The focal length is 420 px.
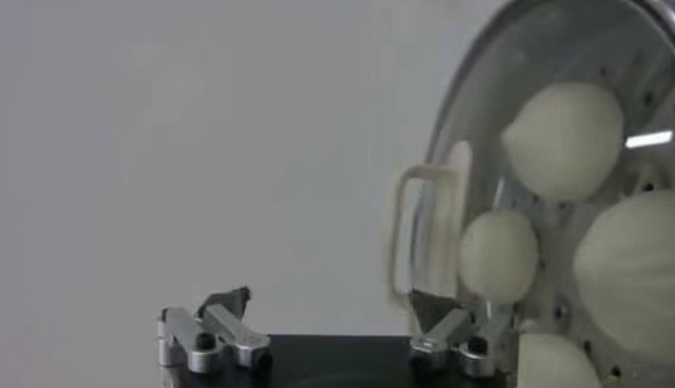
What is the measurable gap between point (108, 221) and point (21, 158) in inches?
5.75

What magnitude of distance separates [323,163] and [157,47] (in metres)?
0.28

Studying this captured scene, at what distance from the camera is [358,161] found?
1.923ft

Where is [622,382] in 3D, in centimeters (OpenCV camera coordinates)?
(15.9, 10.5, 23.8)

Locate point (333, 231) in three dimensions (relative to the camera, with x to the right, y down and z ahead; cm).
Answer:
(-0.7, 5.3, 58.3)

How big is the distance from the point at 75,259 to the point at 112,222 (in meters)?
0.07

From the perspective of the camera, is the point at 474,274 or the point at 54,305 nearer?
the point at 474,274

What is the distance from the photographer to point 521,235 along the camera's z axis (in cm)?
31.1

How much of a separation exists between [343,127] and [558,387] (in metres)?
0.41

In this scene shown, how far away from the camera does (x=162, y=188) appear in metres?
0.56

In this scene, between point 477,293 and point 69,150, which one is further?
point 69,150

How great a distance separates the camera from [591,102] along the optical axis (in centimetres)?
24.7

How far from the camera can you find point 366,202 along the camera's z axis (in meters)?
0.59

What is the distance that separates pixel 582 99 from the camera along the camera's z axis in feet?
0.82

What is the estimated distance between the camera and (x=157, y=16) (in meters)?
0.56

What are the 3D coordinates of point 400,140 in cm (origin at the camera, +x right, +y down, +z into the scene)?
(8.8, -7.6, 59.1)

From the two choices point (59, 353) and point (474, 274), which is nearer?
point (474, 274)

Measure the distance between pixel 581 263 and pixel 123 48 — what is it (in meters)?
0.59

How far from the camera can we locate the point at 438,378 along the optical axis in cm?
14.8

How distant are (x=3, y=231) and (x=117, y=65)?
0.28 meters

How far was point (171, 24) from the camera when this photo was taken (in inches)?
22.18
